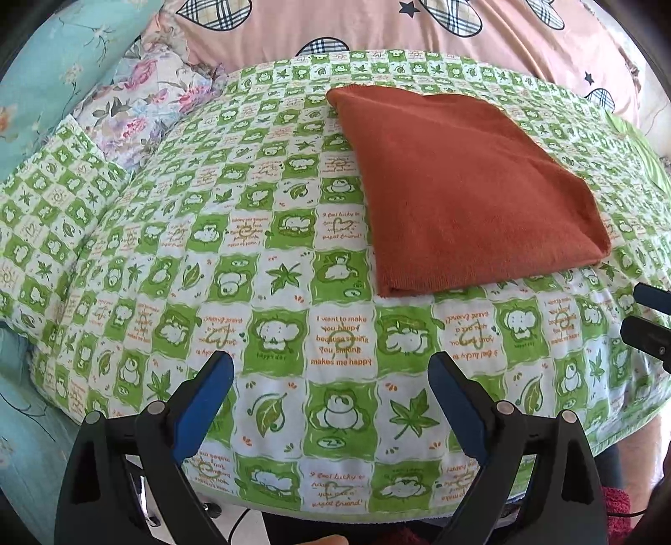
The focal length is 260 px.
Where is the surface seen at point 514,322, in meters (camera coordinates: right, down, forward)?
(0.122, 0.027, 0.139)

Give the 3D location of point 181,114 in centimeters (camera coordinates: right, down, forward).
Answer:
(-32.4, -36.6, 40.9)

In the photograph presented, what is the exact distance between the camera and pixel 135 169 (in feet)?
1.157

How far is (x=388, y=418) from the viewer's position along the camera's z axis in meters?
0.124

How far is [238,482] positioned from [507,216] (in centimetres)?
24.8

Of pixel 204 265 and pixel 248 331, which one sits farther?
pixel 204 265

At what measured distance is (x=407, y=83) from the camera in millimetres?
355

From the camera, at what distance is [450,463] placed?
0.353ft

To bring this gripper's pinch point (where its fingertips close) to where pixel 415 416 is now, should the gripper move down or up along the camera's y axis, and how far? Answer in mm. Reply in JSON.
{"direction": "down", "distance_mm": 38}

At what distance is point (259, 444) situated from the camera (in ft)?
0.401

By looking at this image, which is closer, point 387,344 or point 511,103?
point 387,344

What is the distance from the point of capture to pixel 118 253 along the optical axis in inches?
8.96

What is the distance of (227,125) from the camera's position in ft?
1.179

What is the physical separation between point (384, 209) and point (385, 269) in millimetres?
41

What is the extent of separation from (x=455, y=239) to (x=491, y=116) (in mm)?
232

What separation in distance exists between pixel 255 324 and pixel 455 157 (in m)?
0.202

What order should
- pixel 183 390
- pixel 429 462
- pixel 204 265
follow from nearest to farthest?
pixel 183 390 < pixel 429 462 < pixel 204 265

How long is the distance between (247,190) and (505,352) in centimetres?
26.6

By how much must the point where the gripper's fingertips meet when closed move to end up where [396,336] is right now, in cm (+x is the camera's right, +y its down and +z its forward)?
(3.9, -0.3, 1.7)

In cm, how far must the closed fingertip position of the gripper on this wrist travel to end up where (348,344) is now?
2.1

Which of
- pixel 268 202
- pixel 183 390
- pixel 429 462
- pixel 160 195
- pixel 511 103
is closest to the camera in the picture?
pixel 183 390

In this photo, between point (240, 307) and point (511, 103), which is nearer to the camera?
point (240, 307)

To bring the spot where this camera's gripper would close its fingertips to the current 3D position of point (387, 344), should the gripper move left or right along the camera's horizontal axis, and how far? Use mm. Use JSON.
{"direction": "right", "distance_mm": 34}

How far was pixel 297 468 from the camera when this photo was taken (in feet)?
0.378

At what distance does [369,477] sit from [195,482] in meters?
0.108

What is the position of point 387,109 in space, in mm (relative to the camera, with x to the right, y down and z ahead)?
(61, -184, 227)

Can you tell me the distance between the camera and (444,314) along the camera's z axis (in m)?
0.152
